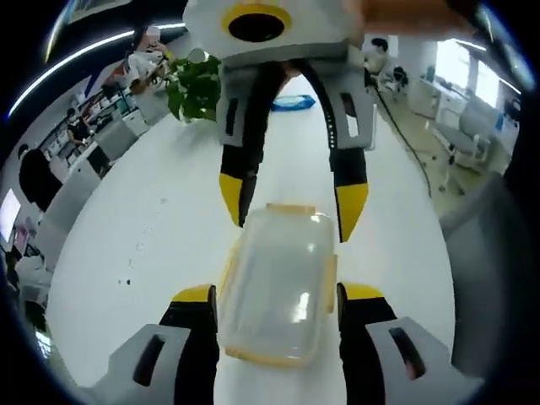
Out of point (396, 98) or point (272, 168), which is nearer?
point (272, 168)

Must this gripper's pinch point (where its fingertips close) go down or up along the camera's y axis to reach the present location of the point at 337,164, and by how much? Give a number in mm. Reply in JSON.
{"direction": "up", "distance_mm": 74}

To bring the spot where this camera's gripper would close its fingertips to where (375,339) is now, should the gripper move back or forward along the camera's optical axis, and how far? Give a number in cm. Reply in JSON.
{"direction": "back", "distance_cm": 8.0}

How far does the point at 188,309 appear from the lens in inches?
2.82

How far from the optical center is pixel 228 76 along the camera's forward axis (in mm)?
101

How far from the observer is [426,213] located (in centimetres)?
25.8

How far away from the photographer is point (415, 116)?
7.276 feet

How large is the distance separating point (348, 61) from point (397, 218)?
281 millimetres

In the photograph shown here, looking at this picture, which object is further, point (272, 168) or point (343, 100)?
point (272, 168)

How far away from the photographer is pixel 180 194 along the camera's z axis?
0.37 metres

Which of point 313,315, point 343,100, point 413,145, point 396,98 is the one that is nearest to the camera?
point 343,100

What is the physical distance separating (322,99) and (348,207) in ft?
0.23

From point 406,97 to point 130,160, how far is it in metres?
4.05

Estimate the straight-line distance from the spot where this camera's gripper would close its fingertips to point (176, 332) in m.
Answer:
0.08

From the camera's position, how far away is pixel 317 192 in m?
0.33

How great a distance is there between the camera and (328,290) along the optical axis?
21.2 cm

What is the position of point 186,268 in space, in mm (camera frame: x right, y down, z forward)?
(-146, 108, 251)

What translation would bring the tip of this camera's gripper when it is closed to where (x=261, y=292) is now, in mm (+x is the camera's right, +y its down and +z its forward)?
(-17, 72, 97)

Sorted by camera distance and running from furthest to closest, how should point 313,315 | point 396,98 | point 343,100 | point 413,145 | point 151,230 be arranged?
point 396,98
point 413,145
point 151,230
point 313,315
point 343,100

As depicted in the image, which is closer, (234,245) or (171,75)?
(234,245)

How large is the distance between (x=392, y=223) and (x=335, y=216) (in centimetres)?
10.7

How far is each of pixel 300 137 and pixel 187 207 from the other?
338 millimetres

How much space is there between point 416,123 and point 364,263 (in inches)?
124.61

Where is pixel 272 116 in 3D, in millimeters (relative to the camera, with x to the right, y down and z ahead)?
(-13, -307, 585)

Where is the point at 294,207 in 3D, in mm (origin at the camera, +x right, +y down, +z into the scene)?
(32, 8, 310)

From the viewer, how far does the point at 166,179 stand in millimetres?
420

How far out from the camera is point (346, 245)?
25.2 cm
